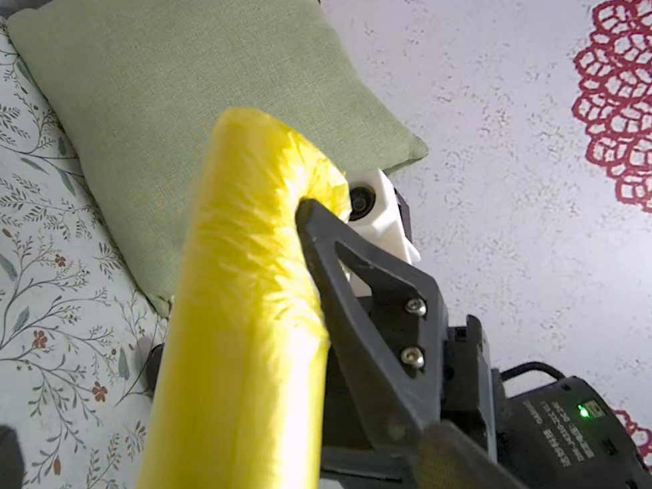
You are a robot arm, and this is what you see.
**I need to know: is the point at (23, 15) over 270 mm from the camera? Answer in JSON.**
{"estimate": true}

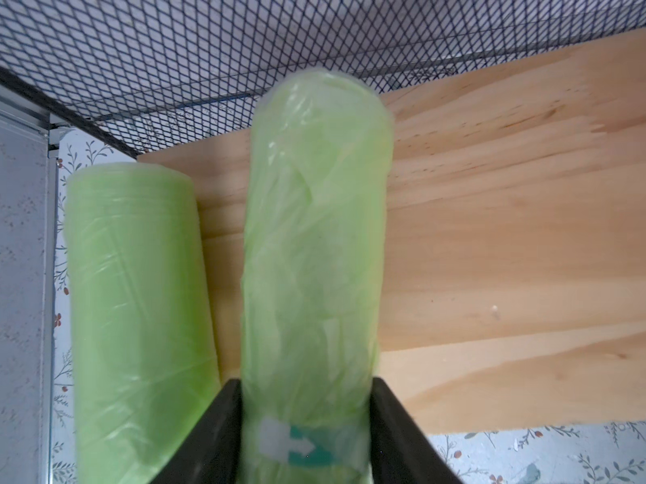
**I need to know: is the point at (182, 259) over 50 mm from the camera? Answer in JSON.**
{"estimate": true}

